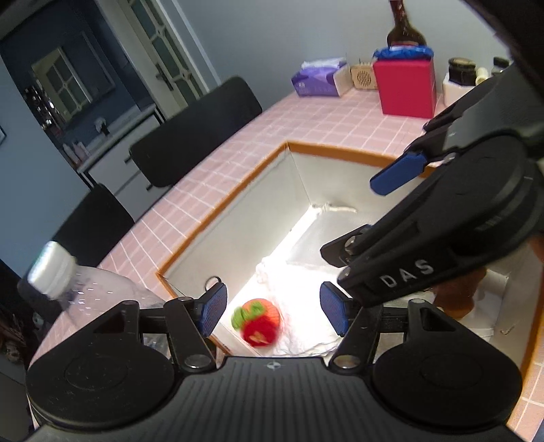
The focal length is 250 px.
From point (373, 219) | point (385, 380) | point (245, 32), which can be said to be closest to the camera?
point (385, 380)

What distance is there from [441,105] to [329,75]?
294 mm

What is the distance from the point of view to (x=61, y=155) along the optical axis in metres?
1.222

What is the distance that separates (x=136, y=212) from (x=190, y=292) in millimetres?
1865

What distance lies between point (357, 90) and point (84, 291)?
2.394ft

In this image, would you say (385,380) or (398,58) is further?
(398,58)

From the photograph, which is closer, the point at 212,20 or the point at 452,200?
the point at 452,200

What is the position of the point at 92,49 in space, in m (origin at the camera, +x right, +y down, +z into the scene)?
(-1.593, -1.555, 1.389)

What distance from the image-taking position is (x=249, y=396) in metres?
0.049

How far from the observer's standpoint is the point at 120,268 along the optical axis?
466mm

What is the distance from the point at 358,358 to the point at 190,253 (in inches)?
8.55

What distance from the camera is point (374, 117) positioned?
1.587 feet

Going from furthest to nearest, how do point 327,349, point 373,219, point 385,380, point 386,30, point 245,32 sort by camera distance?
point 245,32
point 386,30
point 373,219
point 327,349
point 385,380

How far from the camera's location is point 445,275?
0.065m

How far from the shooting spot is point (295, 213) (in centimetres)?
35.0

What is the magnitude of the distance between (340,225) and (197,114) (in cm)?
57.0

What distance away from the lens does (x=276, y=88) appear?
877mm

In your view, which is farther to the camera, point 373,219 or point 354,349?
point 373,219

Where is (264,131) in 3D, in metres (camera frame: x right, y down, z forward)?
(-0.025, -0.242, 0.618)

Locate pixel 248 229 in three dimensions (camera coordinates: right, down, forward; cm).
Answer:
(-2.9, 0.3, 29.7)

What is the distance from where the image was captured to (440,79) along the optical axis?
0.448 m

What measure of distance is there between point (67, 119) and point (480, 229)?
2.534 meters

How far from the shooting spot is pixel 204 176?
572 millimetres
